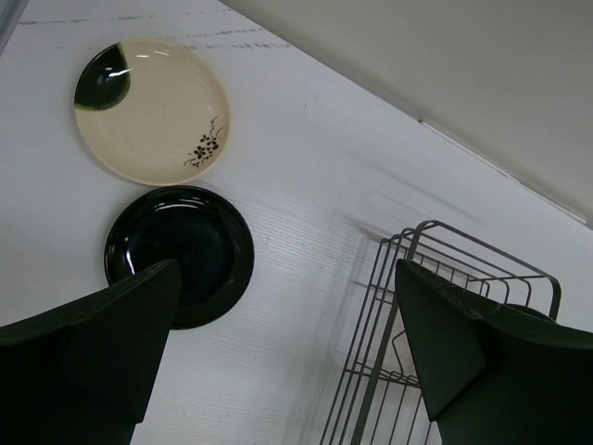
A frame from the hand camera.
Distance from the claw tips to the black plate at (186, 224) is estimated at 10.3 in.
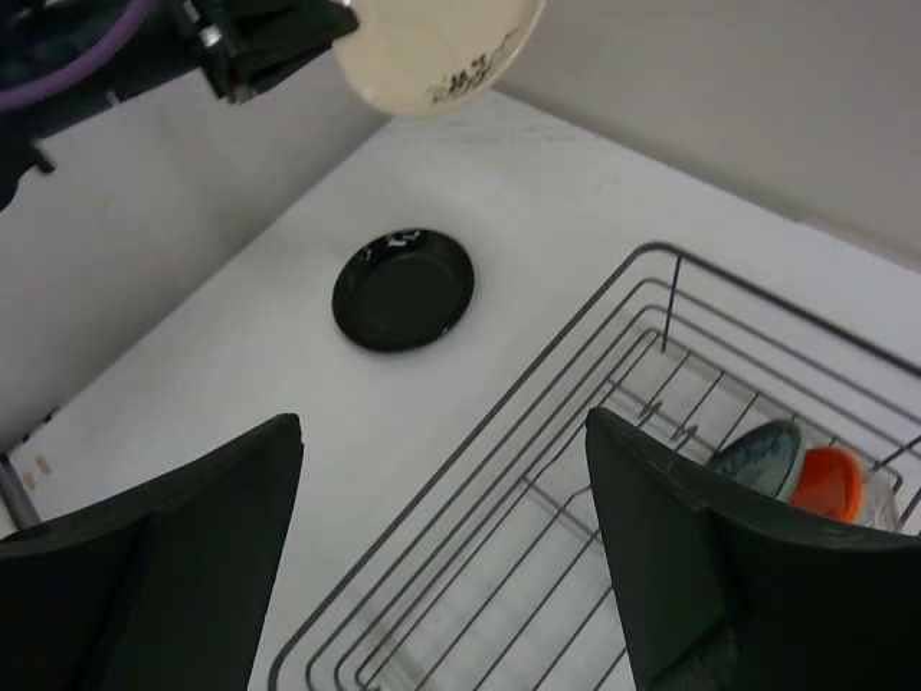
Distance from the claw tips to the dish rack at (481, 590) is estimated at 13.2 in.
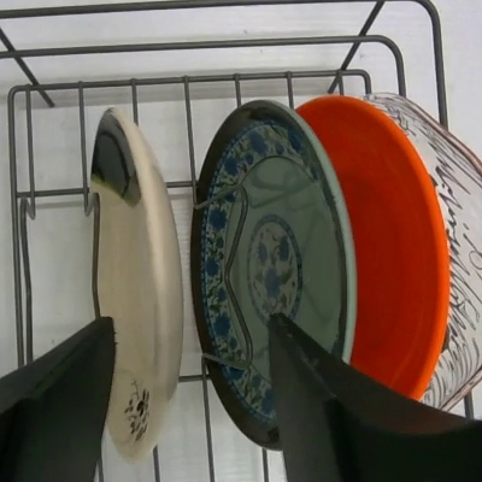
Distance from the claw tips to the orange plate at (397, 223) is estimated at 3.2 in.
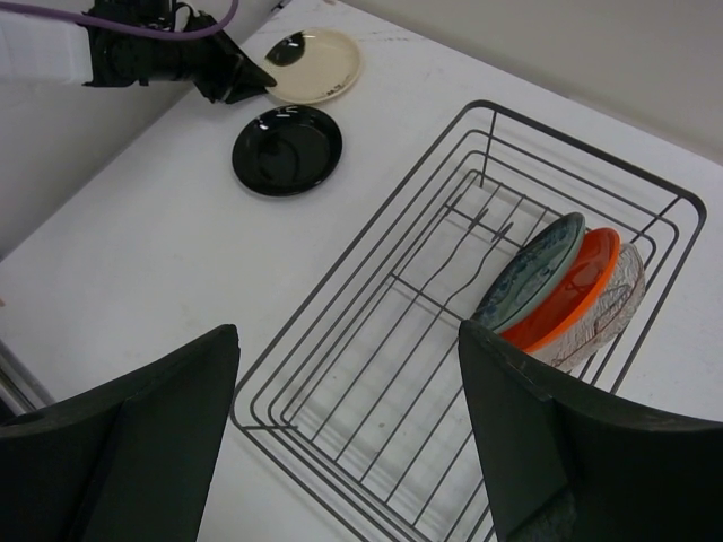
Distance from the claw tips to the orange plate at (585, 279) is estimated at 11.2 in.
